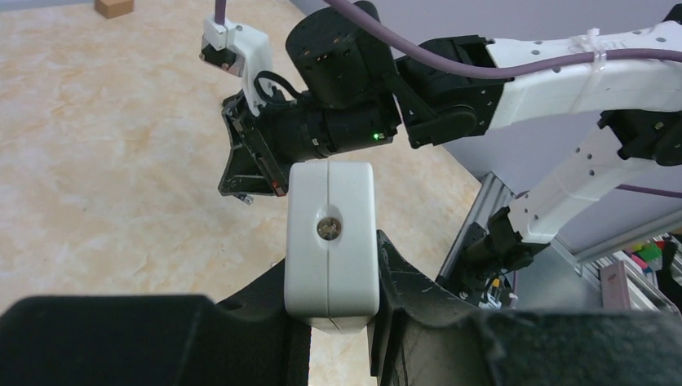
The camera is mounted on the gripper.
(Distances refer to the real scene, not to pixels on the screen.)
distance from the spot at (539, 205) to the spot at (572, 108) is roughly 0.215 m
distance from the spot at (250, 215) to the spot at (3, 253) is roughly 0.249 m
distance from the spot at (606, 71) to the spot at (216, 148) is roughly 0.465 m
